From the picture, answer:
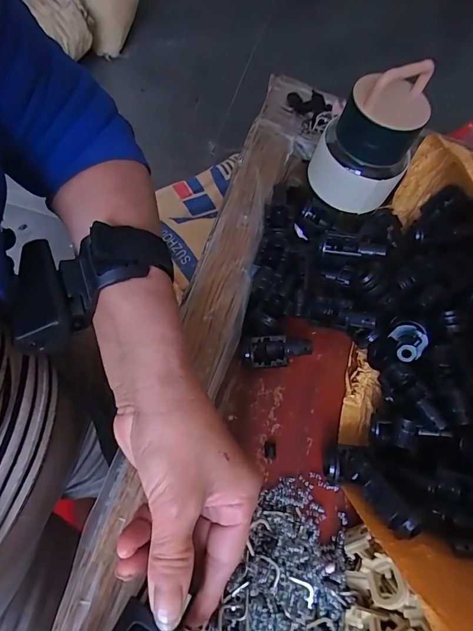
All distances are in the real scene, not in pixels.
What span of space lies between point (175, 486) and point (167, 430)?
0.02 meters

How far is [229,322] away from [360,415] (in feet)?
0.41

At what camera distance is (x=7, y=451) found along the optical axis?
24.3 cm

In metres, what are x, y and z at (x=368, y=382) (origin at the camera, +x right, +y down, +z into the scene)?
(0.106, 0.054, 0.301)

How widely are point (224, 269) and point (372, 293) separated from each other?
118 millimetres

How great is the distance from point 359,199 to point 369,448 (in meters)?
0.21

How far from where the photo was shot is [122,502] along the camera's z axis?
0.23 meters

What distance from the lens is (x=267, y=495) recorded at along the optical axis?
0.26 metres

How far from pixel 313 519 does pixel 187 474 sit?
130mm

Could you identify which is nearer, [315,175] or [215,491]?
[215,491]

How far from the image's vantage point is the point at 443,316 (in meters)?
0.28

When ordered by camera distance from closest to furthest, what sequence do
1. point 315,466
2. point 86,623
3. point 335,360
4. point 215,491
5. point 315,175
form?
point 215,491 → point 86,623 → point 315,466 → point 335,360 → point 315,175

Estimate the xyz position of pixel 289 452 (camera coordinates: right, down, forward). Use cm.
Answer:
(3.9, 9.9, 27.2)

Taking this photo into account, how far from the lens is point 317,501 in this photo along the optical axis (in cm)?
26.0

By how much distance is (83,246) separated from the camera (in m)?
0.21

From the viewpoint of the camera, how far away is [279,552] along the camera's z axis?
233 millimetres

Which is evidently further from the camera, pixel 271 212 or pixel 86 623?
pixel 271 212

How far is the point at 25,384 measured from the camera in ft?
0.89

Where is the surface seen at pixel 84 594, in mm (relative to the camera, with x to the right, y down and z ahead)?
(-84, 155, 209)

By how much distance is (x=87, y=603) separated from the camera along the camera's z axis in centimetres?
20.7

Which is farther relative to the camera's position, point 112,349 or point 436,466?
point 436,466

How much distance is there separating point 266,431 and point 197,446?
11.1 cm

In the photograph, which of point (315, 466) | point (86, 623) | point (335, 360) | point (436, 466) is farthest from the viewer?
point (335, 360)
